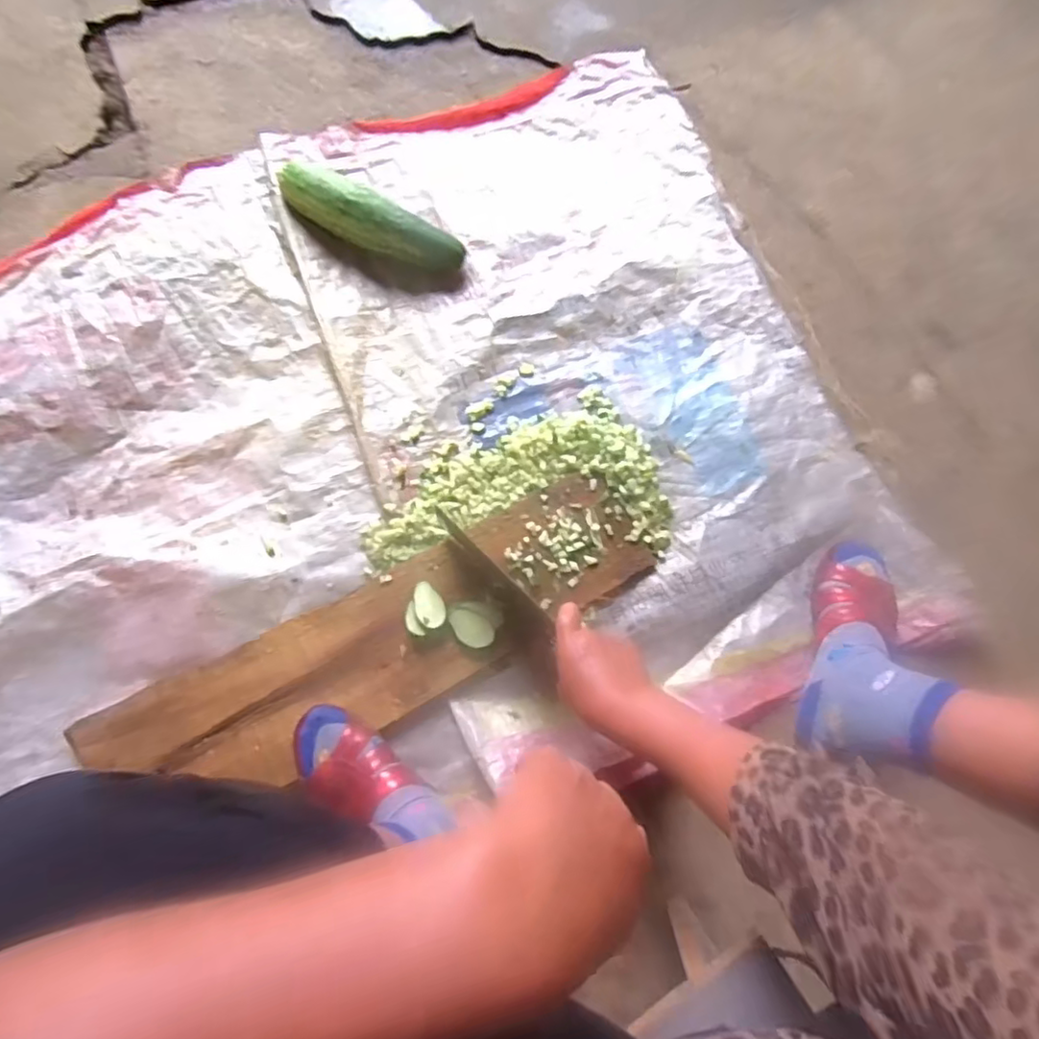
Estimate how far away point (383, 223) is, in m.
0.752
